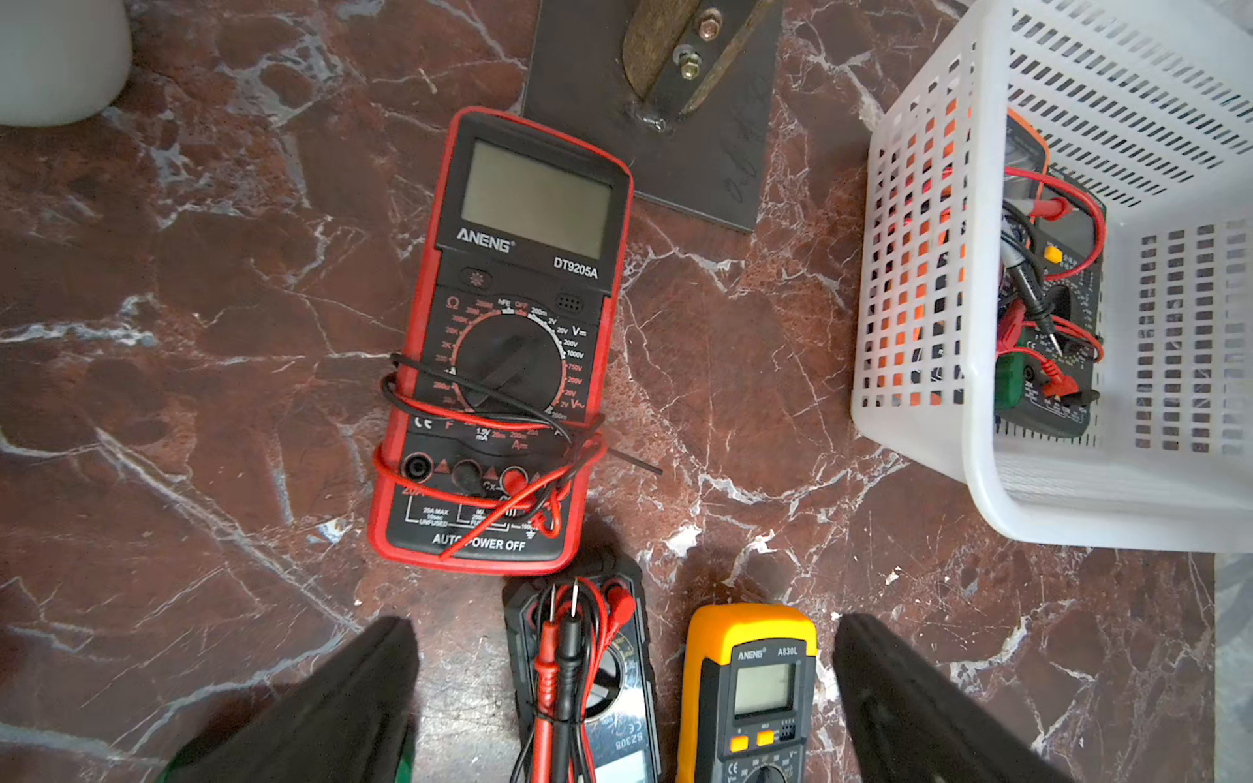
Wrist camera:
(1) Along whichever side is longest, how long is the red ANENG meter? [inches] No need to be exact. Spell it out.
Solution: seven inches
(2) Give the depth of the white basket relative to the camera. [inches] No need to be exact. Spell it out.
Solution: ten inches
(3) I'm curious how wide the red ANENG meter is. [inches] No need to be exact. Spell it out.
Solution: three inches
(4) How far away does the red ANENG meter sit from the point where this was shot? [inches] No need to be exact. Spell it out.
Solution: seven inches
